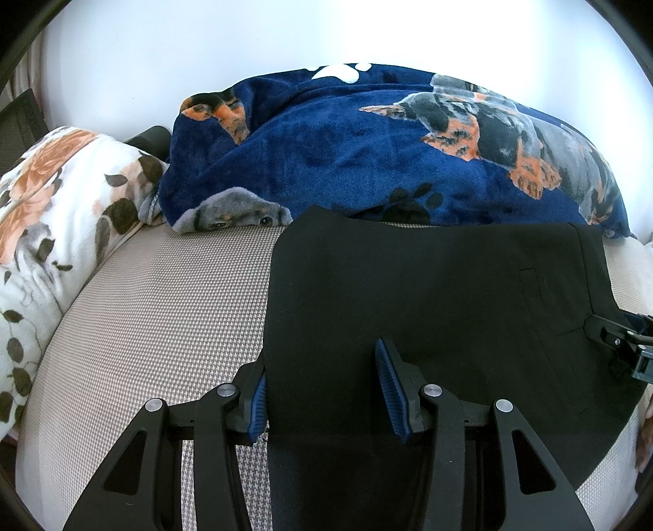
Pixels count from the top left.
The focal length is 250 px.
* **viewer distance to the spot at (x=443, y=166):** 0.20 meters
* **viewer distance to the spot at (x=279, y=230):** 0.24 meters
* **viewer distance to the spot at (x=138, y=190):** 0.24 meters
